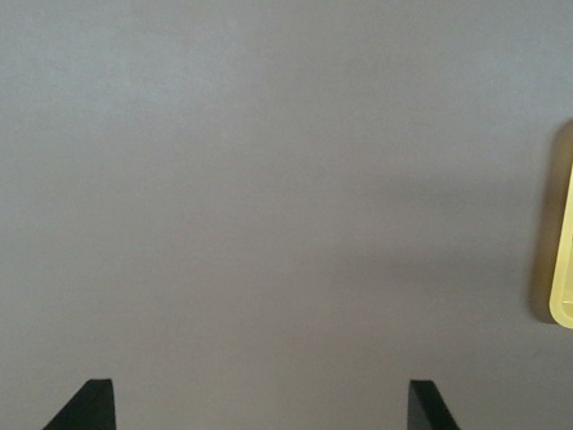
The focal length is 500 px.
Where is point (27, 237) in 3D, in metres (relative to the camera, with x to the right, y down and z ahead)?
(-0.332, 0.029, 0.641)

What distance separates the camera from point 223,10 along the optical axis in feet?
1.913

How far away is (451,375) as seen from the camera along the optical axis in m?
0.650

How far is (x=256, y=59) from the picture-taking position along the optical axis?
1.939 feet

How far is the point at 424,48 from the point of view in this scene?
581mm

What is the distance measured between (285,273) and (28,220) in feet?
1.094

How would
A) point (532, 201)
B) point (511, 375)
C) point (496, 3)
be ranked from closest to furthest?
point (496, 3) < point (532, 201) < point (511, 375)

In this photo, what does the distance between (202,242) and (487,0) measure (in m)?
0.442

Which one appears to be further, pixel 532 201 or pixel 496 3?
pixel 532 201

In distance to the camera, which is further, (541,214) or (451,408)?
(451,408)

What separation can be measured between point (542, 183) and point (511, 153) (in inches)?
2.14

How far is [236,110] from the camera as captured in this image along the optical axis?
602 millimetres

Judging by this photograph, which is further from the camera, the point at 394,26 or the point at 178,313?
the point at 178,313

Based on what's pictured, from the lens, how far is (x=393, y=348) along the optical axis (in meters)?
0.647

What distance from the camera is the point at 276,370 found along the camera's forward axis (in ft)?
2.161

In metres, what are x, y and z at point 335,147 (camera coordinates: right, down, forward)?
(0.059, -0.081, 0.605)

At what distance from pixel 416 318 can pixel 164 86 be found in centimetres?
42.7

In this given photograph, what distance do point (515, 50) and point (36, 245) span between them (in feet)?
2.084

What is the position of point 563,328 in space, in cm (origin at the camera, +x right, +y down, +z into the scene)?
(35.8, 14.8, 63.4)

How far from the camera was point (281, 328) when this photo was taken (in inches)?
25.52

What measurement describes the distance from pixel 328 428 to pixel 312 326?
149mm

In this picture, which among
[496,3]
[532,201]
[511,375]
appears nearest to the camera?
[496,3]

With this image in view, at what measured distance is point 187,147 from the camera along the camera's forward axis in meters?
0.612
